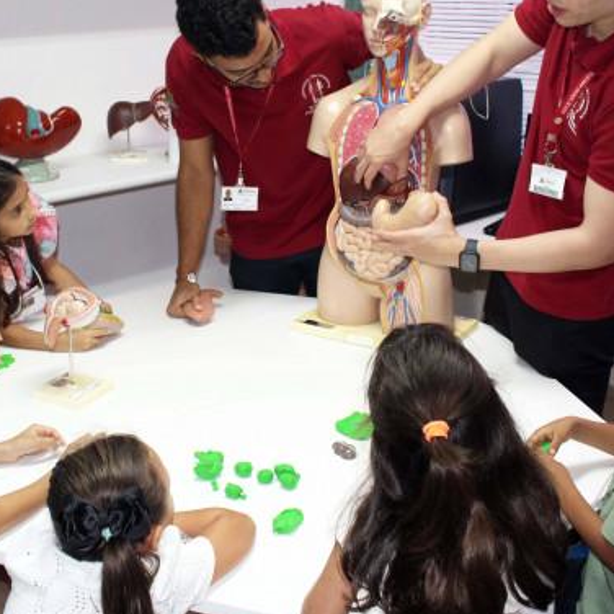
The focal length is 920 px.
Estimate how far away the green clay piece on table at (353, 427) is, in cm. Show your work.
Opposite edges: (334, 425), (371, 425)
Real size: about 7.1 cm
Size in the image = 371 - 334 = 37 px
Distance from the camera = focal length * real size / size in the image = 920 * 7.1 / 37 = 176.5 cm
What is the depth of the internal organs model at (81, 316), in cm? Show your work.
Opposite edges: (44, 323), (121, 323)
Real size: about 17.2 cm
Size in the image = 121 - 44 = 77 px
Distance from the camera = focal length * real size / size in the image = 920 * 17.2 / 77 = 205.5 cm
